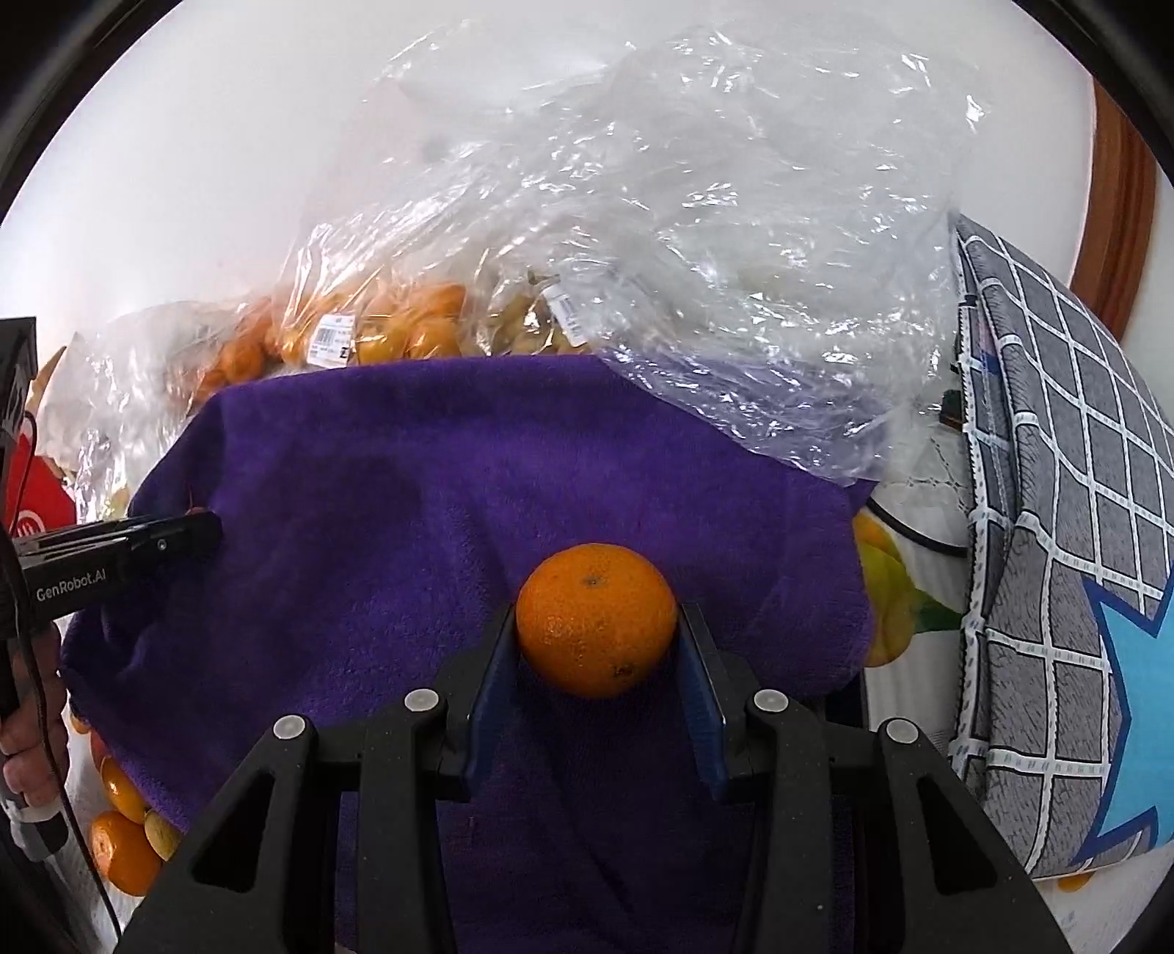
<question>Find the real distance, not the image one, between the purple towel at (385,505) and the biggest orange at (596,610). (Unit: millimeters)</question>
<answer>Roughly 119 millimeters in a straight line.</answer>
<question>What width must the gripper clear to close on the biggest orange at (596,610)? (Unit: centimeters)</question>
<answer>Somewhere near 3.8 centimeters.</answer>
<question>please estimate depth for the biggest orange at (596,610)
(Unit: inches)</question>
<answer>Depth: 4.0 inches.</answer>
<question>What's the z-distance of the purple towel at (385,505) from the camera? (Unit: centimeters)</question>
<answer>It's 17.7 centimeters away.</answer>
